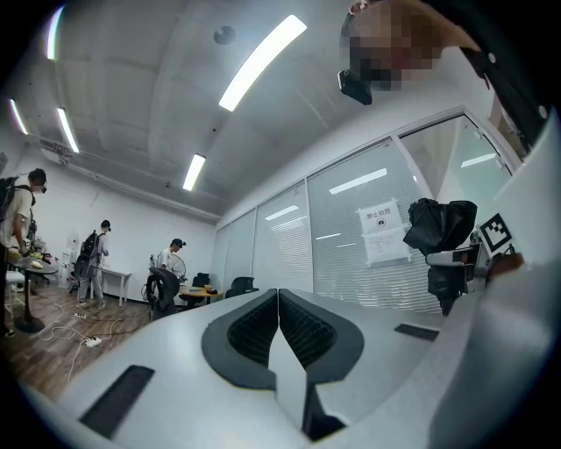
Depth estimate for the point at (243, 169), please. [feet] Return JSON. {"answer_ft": 10.0}
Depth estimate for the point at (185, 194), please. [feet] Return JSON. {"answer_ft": 11.4}
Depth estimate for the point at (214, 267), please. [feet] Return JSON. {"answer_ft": 10.8}
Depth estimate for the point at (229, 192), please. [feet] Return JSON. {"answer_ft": 12.6}
